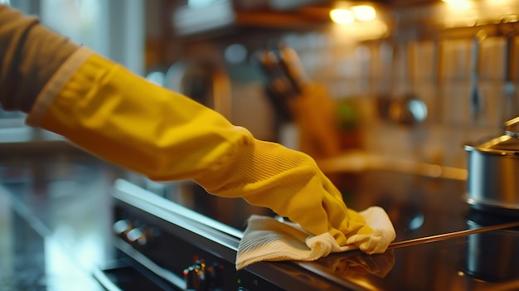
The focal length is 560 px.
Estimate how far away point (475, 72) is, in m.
1.218
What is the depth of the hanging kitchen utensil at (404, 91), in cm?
138.9
